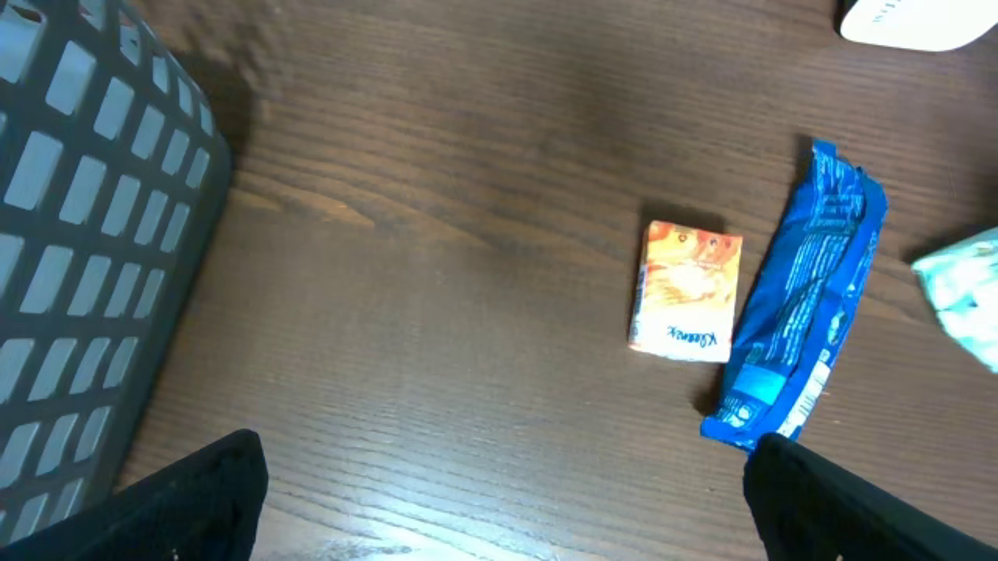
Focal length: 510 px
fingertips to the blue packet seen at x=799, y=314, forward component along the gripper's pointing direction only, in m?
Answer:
Roughly 0.177 metres
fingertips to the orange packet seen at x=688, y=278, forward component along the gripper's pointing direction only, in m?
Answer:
Roughly 0.188 metres
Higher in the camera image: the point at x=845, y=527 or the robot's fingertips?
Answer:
The robot's fingertips
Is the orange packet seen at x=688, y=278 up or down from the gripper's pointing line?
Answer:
Down
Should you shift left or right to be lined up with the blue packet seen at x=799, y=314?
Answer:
Right
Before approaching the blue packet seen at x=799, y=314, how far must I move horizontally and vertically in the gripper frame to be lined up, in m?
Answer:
Right: 0.167 metres, down: 0.069 metres
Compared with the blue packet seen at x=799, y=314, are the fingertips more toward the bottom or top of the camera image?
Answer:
Bottom
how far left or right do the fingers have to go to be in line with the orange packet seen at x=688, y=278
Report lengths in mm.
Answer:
Right: 105 millimetres
